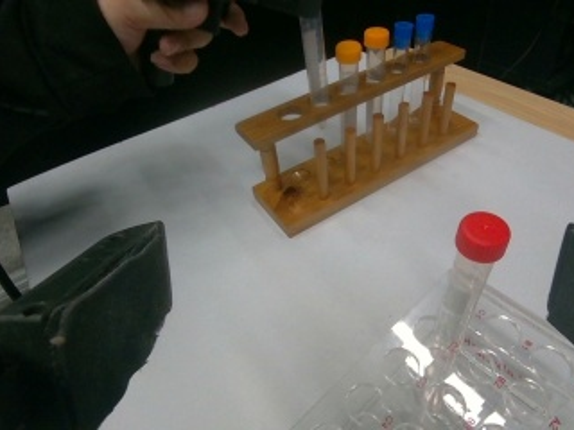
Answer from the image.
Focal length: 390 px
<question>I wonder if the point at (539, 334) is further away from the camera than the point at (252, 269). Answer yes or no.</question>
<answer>no</answer>
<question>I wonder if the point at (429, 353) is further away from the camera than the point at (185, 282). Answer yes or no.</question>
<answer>no</answer>
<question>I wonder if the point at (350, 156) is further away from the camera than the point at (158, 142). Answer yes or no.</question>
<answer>no</answer>
